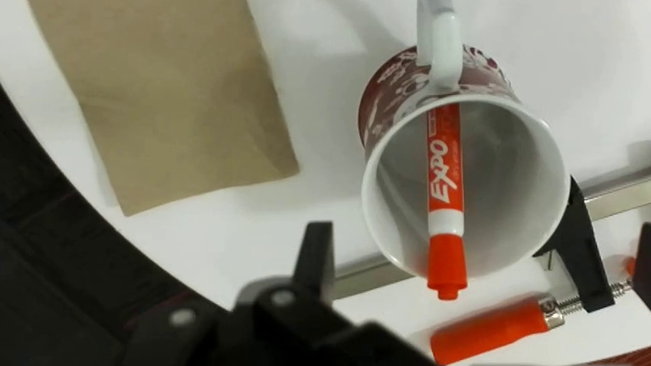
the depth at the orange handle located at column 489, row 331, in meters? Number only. 0.377
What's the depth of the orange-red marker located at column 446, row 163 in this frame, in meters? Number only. 0.262
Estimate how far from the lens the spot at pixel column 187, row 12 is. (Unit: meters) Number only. 0.297
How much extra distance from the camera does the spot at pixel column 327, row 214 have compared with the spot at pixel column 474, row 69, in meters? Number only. 0.087
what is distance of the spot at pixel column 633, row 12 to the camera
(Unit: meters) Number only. 0.288
